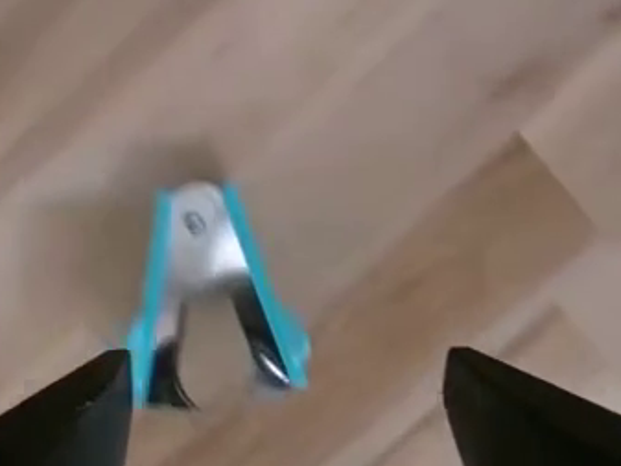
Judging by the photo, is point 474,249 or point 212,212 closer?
point 212,212

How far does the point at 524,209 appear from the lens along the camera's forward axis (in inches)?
6.72

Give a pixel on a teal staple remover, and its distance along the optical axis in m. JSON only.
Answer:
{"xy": [201, 244], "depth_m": 0.142}

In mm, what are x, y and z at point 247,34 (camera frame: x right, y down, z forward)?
(-16, -50, 152)

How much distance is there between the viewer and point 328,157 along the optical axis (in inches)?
6.29

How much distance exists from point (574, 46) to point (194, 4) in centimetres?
9.9

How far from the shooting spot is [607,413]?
0.268 ft

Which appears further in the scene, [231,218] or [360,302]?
[360,302]

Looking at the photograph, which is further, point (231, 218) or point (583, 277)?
point (583, 277)

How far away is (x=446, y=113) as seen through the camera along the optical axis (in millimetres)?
164

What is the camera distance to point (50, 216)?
14.9 centimetres

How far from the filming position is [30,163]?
14.6 cm

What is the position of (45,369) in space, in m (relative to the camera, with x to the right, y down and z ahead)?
(-0.072, 0.037, 0.153)

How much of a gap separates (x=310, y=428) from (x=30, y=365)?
0.080 meters

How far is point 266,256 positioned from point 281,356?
0.030 m

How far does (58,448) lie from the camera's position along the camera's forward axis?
0.067 meters

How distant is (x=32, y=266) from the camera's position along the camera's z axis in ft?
0.490
